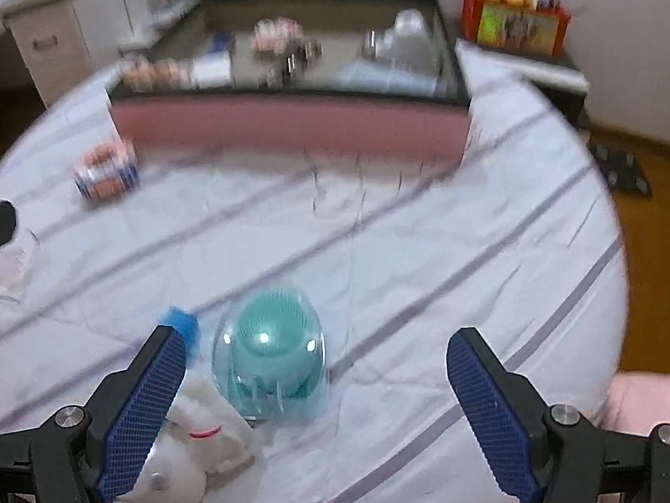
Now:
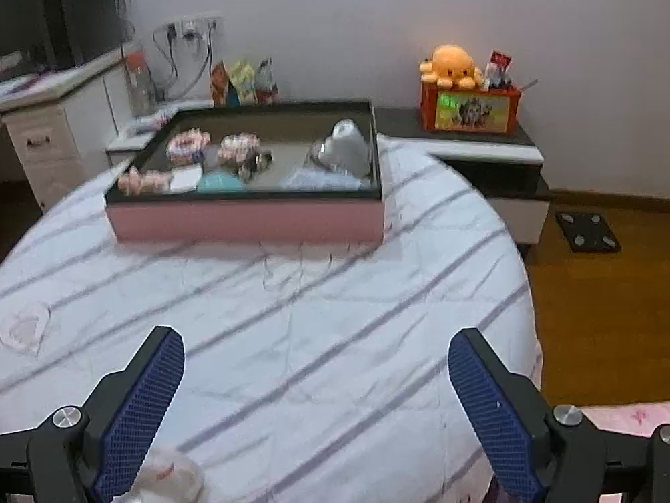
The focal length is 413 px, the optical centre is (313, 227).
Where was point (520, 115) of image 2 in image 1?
[566, 41]
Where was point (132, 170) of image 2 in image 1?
[142, 62]
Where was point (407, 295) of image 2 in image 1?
[496, 237]
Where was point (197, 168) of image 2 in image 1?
[224, 60]
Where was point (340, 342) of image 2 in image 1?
[418, 298]
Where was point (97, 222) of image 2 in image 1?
[99, 126]
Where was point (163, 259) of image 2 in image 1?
[182, 170]
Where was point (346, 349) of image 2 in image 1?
[427, 308]
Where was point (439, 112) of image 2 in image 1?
[482, 26]
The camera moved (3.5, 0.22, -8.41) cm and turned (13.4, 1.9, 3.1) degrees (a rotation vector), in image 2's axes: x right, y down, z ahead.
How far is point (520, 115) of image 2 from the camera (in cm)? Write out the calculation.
Same point in image 1: (566, 41)
Lens distortion: too large to triangulate
Estimated depth ≈ 144.1 cm
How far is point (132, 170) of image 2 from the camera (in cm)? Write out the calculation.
Same point in image 1: (142, 62)
Lens distortion: too large to triangulate
Estimated depth ≈ 42.0 cm
